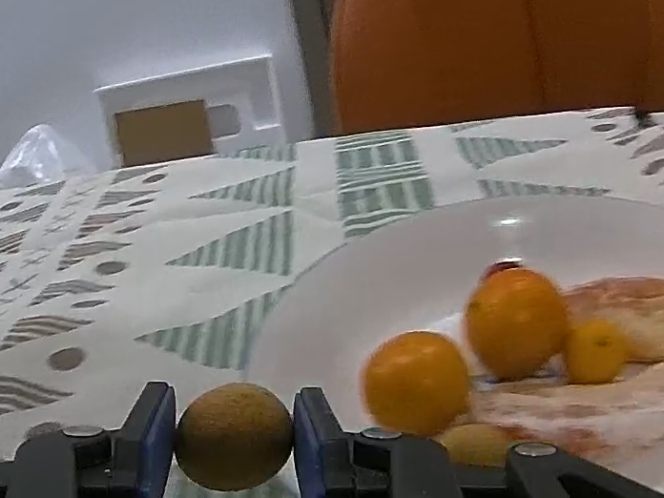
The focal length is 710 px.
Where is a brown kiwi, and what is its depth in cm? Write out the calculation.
Position in the image: (234, 436)
Edges: (235, 383), (235, 491)
Size in the image = 491 − 383 = 108 px
True size ≈ 2.0 cm
Depth = focal length × true size / size in the image = 710 × 2.0 / 108 = 13.1 cm
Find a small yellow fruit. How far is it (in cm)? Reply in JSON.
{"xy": [597, 350], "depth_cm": 22.9}
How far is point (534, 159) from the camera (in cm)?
42.7
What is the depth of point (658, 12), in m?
0.659
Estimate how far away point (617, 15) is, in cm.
68.5
